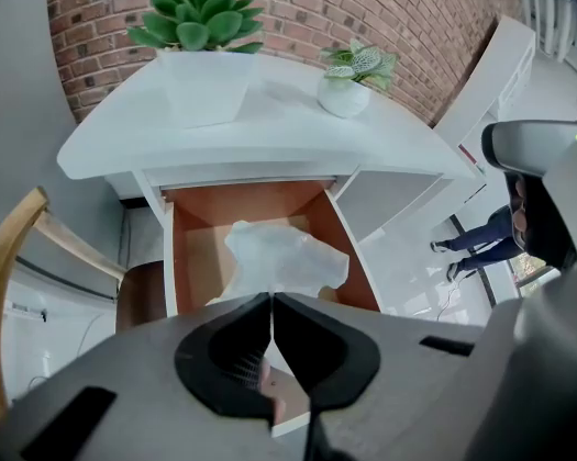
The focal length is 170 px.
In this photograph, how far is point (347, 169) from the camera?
0.259 meters

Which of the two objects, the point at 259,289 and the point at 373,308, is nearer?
the point at 259,289

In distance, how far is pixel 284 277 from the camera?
0.118 metres

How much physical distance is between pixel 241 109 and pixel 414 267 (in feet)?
5.354

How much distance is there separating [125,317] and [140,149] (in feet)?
1.242

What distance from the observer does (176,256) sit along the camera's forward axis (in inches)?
7.81

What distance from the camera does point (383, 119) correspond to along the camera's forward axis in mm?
263

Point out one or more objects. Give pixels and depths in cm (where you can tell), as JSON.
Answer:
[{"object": "white cabinet", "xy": [503, 69]}, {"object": "white desk", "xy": [244, 121], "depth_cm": 10.5}, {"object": "open drawer", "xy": [195, 259], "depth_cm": 28.1}]

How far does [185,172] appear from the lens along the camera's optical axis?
151 mm

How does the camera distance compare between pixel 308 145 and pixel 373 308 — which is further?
pixel 373 308

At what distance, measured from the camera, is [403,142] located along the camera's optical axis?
0.726 ft

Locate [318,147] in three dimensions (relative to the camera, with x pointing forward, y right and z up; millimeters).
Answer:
(115, 23, 62)

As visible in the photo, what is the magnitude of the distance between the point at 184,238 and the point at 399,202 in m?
0.825

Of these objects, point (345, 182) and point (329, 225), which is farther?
point (329, 225)

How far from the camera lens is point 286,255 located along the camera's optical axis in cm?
12.0

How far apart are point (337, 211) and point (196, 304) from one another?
0.308 metres

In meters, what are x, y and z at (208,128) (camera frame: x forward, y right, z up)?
(0.088, -0.051, 0.066)

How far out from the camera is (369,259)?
109.2 cm
